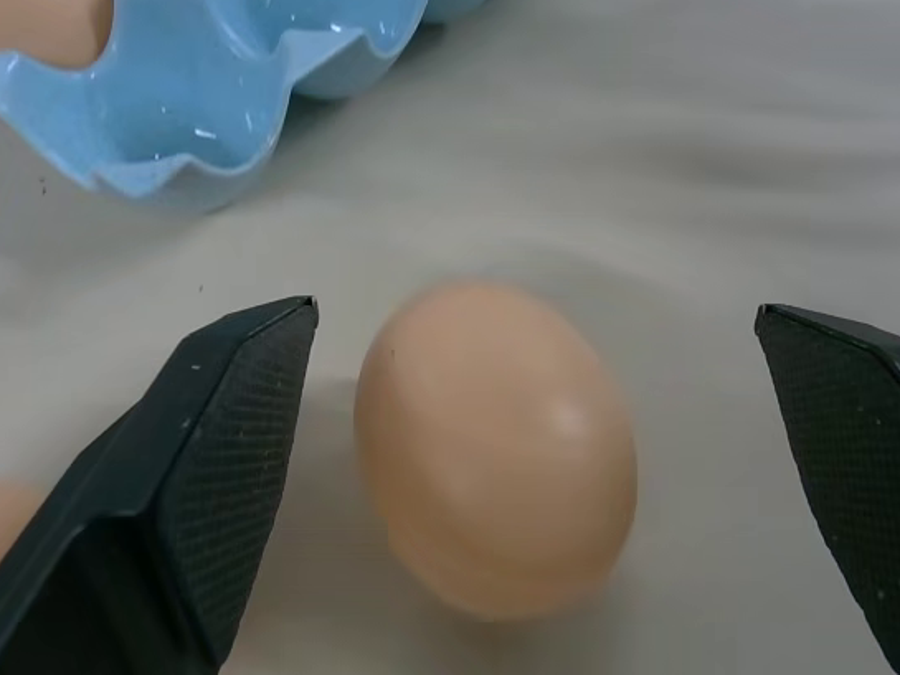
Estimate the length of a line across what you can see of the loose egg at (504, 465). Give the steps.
Actual size ≈ 5.1 cm
Opposite edges: (427, 290), (567, 605)
Apparent size = sqrt((567 - 427)^2 + (605 - 290)^2) = 345 px
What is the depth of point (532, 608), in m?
0.086
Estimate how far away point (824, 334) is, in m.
0.085
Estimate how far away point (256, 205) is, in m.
0.159
